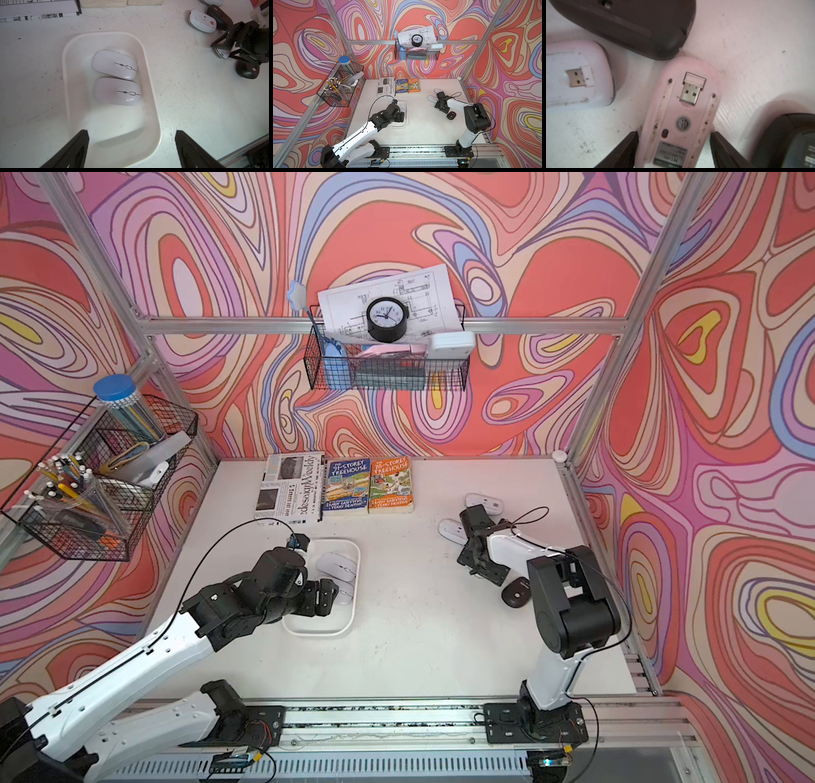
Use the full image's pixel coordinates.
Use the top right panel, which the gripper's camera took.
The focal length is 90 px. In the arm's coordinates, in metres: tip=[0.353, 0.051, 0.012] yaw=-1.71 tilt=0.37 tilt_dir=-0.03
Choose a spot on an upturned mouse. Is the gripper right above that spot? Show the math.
Upturned mouse: pixel (681, 113)
Going straight down, the gripper lands at: (676, 135)
Gap right in the image: about 0.005 m
Gap up in the image: about 0.031 m
Image right, in the arm's axes = (cos(yaw), sin(yaw)) = (cos(-1.71), sin(-1.71)) = (-0.139, -0.990)
Image up, in the arm's axes = (-sin(yaw), cos(yaw)) = (0.990, -0.139)
Move = gap right * image right + gap up * image up = 0.005 * (-0.139, -0.990) + 0.031 * (0.990, -0.139) = (0.030, -0.009) m
Target = tip + move = (0.353, 0.051) + (0.030, -0.009) = (0.383, 0.042) m
Distance to move = sqrt(0.030^2 + (-0.009)^2) = 0.031 m
Lined up (within 0.02 m)? 0.031 >= 0.02, so no
